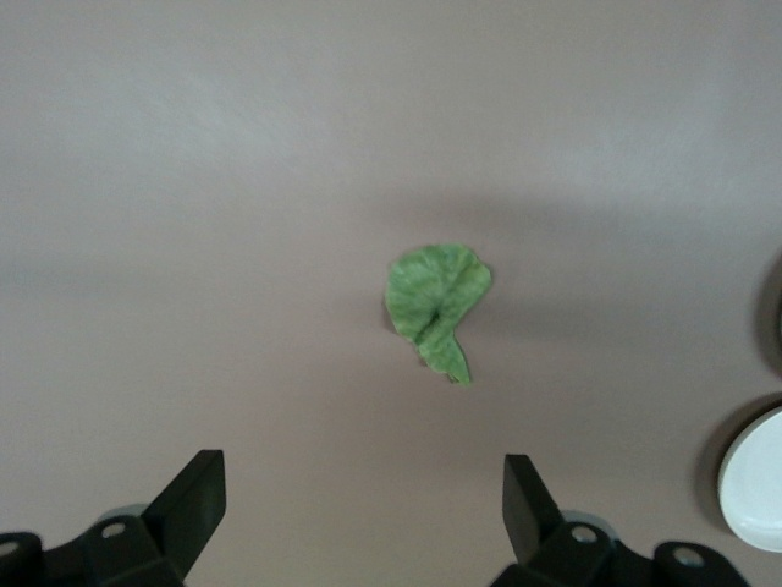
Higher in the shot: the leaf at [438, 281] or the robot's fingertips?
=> In the shot, the leaf at [438, 281] appears higher than the robot's fingertips.
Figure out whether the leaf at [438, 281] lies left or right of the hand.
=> Right, no doubt.
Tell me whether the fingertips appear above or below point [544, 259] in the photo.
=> The fingertips appear below point [544, 259] in the photo.
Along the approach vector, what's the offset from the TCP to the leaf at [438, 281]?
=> That'd be 307 millimetres.
